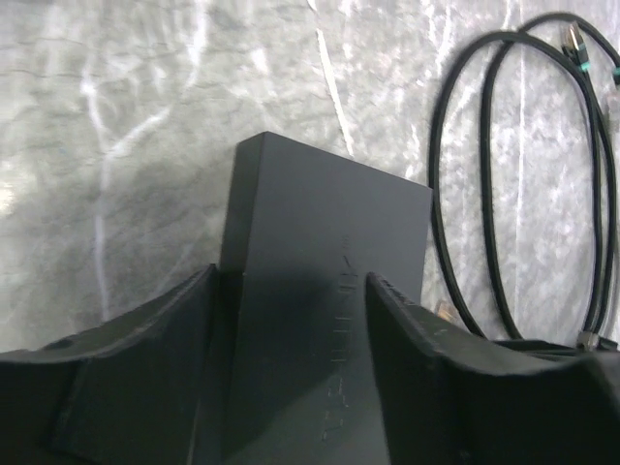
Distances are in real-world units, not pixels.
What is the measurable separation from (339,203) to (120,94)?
0.304ft

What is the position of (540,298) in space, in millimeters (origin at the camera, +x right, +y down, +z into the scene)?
(195, 54, 317)

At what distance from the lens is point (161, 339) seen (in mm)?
93

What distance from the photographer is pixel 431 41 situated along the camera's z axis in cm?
23.3

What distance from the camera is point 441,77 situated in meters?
0.239

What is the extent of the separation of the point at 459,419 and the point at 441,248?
0.607ft

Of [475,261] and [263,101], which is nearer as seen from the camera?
[263,101]

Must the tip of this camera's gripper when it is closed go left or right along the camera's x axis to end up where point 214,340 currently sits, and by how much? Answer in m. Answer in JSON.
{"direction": "left", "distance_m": 0.030}

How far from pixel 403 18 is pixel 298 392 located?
0.209 m

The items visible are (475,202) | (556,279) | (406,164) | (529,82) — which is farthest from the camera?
(556,279)

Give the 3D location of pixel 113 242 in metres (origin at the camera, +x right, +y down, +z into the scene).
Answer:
(-0.069, 0.003, 0.133)

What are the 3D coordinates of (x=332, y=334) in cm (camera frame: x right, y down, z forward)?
(1.0, 4.1, 15.7)

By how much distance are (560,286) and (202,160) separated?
339 mm

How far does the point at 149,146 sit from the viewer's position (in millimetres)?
140

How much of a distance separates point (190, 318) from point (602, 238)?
1.456 feet

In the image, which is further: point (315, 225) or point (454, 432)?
point (315, 225)

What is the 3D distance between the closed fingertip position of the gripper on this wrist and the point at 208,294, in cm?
3.3

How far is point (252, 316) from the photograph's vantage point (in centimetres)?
13.5

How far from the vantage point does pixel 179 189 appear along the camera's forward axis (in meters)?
0.146

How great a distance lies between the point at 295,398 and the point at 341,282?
0.049 metres

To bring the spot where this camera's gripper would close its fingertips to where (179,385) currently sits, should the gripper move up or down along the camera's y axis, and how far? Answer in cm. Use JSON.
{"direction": "down", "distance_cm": 2.5}

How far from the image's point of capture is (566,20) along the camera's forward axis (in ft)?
1.115

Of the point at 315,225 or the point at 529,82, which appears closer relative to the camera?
the point at 315,225

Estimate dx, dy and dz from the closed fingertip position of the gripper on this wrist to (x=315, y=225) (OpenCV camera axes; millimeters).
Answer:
(9, -22, 3)

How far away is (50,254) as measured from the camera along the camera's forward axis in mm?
123

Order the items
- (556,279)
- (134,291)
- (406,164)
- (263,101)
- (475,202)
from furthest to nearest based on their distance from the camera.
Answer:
(556,279) → (475,202) → (406,164) → (263,101) → (134,291)

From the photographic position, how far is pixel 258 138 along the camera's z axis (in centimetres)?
14.2
